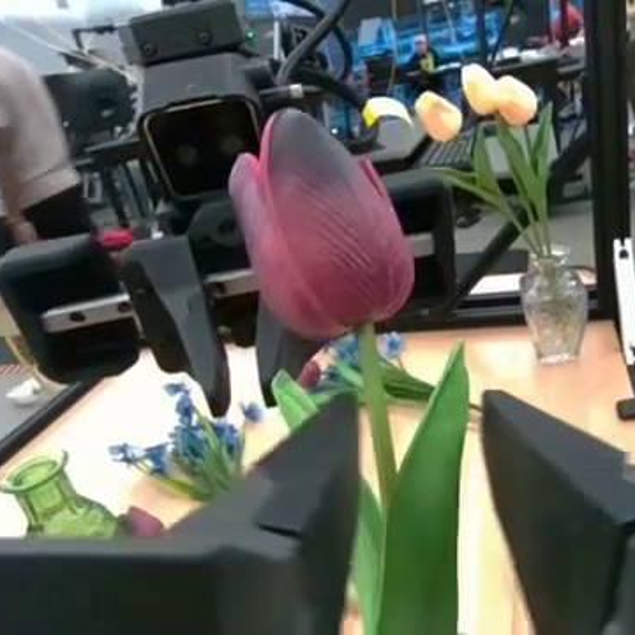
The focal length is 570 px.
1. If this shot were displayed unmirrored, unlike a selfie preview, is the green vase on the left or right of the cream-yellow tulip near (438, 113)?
left
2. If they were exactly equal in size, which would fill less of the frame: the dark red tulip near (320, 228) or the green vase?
the green vase
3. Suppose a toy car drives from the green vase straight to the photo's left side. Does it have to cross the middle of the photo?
no
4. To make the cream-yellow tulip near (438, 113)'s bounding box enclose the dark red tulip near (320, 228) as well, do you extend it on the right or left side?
left
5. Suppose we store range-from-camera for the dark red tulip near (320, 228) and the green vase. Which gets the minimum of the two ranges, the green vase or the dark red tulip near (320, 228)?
the dark red tulip
